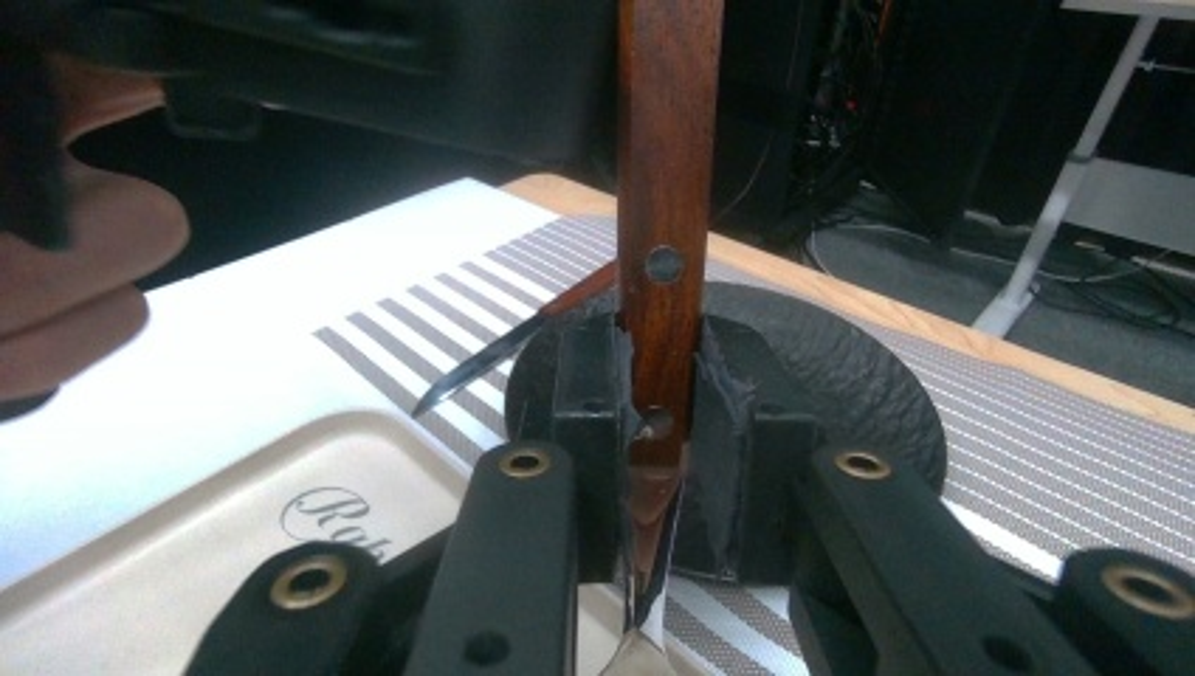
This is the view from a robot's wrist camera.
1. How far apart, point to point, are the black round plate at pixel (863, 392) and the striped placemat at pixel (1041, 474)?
0.088 metres
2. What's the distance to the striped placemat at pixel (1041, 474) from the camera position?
0.293 metres
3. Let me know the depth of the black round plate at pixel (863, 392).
0.314 metres
